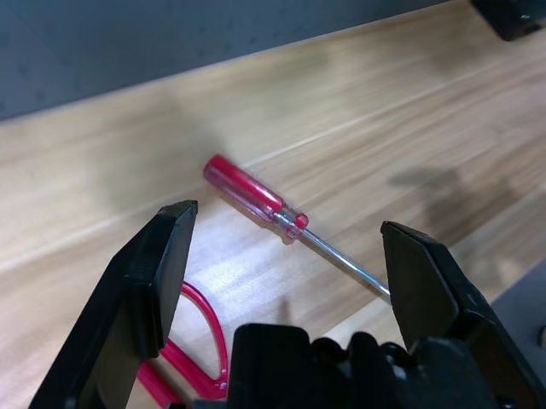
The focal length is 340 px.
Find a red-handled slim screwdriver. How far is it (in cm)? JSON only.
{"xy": [220, 172], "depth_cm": 24.2}
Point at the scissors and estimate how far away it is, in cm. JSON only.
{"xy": [209, 388], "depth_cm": 20.4}
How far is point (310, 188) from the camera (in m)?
0.27
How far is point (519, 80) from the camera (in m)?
0.36
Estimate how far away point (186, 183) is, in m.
0.26
